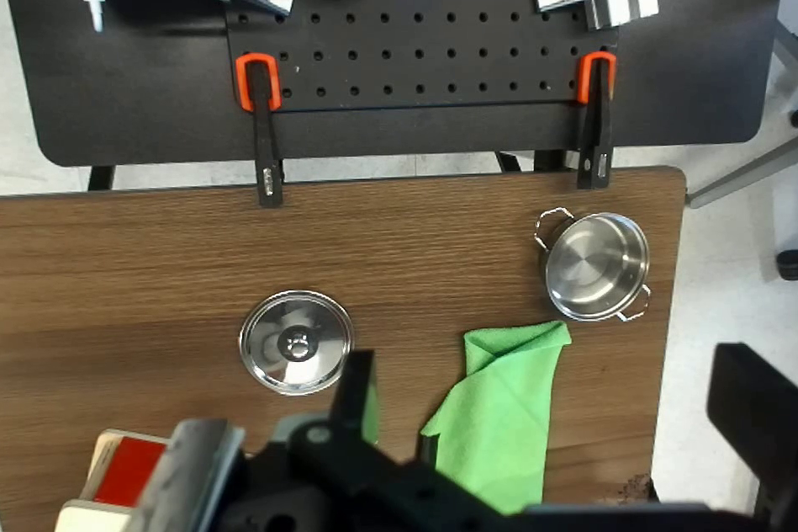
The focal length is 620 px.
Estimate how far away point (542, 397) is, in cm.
57.8
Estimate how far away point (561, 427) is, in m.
0.617
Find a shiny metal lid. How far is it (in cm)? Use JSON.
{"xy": [297, 327], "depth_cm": 52.5}
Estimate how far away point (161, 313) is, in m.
0.502
